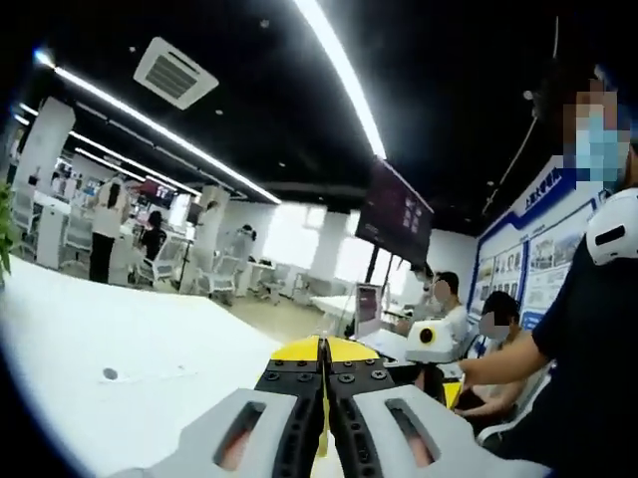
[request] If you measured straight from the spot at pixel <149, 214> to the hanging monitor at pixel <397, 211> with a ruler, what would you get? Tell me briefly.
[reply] Looks like 3.03 m.
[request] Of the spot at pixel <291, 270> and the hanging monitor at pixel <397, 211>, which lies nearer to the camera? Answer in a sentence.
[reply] That's the hanging monitor at pixel <397, 211>.
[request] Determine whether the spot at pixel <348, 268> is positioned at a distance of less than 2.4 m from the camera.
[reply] No.
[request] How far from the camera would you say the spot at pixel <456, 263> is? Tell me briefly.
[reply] Close to 3.87 m.
